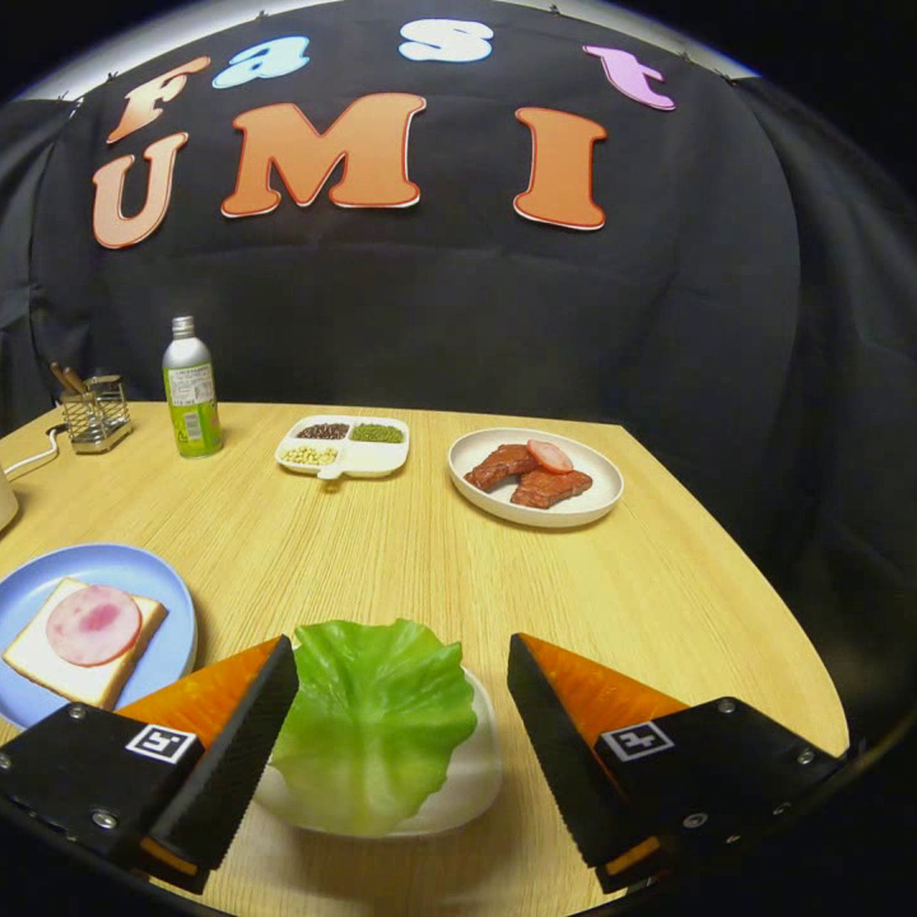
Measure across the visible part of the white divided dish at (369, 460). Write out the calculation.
Physical span ≈ 16.4 cm
Edges: (279, 443), (409, 448)
Apparent span = √((409 - 279)² + (448 - 443)²) = 130 px
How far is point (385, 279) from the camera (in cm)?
63.5
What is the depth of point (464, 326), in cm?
66.7
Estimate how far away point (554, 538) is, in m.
0.378
